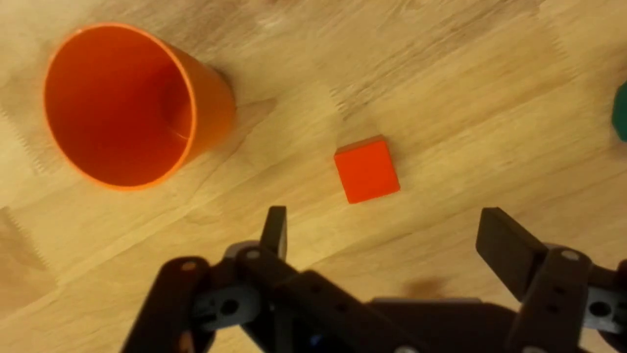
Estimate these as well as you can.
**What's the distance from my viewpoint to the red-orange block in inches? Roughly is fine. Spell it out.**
Eight inches.

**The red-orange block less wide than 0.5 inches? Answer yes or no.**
No.

